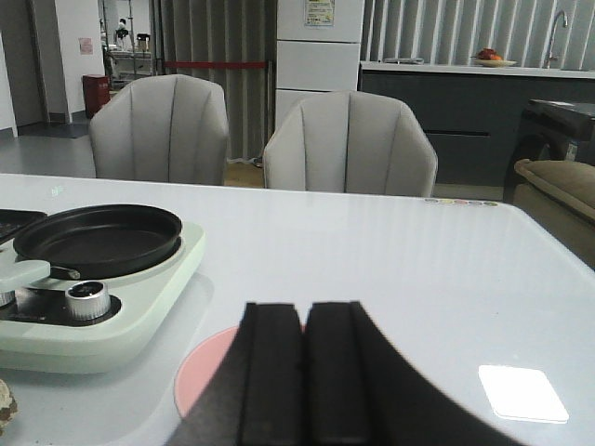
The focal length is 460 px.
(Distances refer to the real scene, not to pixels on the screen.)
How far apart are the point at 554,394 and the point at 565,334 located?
11.1 centimetres

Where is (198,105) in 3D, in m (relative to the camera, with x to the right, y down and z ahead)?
(-0.336, -0.372, 1.599)

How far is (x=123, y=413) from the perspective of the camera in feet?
1.179

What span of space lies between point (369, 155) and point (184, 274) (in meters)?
0.940

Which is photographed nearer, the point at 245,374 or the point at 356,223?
the point at 245,374

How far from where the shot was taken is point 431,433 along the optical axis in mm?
71

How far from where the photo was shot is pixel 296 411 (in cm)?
7.7

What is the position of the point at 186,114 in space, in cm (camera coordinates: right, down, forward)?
(-38.3, -34.4, 161.7)

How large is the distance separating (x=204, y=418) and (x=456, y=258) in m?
0.630

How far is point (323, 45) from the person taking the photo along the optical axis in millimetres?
3105

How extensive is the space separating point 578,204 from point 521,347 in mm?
1032

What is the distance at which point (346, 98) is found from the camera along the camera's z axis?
53.81 inches

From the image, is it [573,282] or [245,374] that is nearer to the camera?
[245,374]

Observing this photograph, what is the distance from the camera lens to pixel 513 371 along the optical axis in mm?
425

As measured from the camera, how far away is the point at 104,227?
562 millimetres

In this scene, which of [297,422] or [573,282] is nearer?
[297,422]

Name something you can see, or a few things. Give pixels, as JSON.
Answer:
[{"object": "pink bowl", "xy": [210, 371]}]

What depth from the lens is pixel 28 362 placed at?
0.359 m
